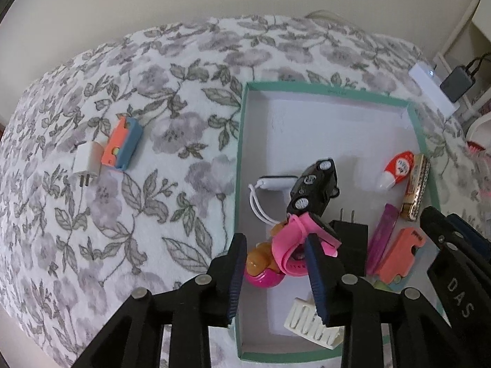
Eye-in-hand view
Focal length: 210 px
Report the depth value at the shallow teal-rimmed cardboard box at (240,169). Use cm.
It's 22.5 cm away.

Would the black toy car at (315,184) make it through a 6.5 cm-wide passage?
Yes

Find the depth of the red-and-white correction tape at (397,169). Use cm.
Looks like 21.8 cm.

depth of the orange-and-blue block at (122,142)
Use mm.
The depth is 213 mm.

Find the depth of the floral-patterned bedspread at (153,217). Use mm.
It's about 208 mm away.

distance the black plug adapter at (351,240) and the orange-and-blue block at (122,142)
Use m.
My estimate is 0.280 m.

